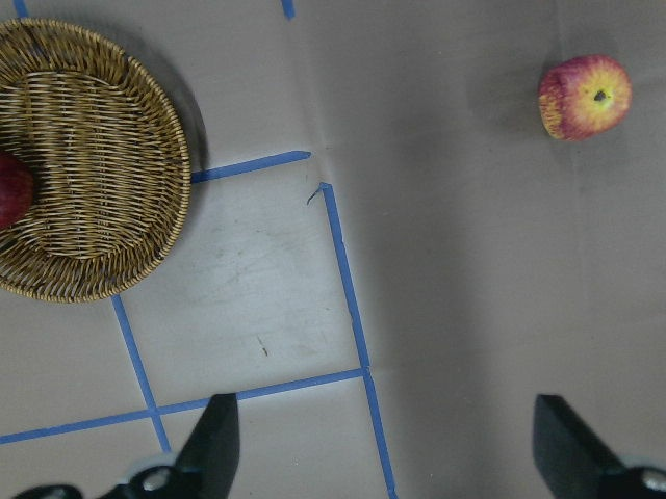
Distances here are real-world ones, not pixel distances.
The Euclidean distance from the point at column 519, row 305 to the point at column 515, row 67 measures 23.6 centimeters.
Measured point to point, the point at column 219, row 384 and the point at column 495, row 71 are 42.1 centimeters apart.
The camera sees the point at column 240, row 18 at a depth of 42.9 centimeters.
The depth of the point at column 219, row 384 is 52.6 centimeters.
